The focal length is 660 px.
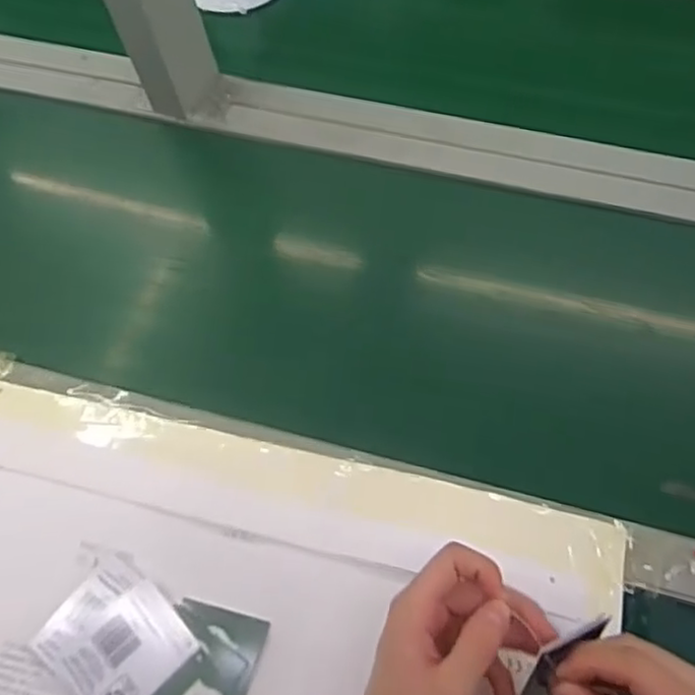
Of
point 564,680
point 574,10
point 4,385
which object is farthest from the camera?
point 574,10

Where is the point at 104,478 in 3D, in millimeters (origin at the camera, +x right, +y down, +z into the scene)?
(-175, 93, 532)

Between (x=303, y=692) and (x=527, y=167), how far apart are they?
56.3 centimetres

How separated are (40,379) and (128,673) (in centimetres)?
25.5

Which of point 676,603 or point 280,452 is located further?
point 280,452

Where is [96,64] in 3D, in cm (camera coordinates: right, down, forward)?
(-40.4, -46.7, 111.1)

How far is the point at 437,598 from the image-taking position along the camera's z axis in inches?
15.56

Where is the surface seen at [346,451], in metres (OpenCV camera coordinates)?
(0.003, 0.078, 0.526)

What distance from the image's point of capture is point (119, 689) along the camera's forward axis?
0.465 metres

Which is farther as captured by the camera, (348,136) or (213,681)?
(348,136)

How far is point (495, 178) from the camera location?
0.746m

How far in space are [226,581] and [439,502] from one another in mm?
157

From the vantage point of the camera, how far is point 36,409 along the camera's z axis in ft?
1.867

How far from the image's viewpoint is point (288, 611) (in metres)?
0.484

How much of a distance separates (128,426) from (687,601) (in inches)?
16.75

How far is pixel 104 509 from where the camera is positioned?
525 mm

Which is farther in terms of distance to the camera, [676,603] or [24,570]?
[24,570]

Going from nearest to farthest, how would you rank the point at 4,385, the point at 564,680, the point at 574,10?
the point at 564,680 < the point at 4,385 < the point at 574,10

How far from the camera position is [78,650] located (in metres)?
0.477

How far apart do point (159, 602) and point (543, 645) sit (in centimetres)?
25.8

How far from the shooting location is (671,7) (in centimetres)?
91.8

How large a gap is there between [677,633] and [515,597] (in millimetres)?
136

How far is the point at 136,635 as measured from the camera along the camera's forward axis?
0.479m
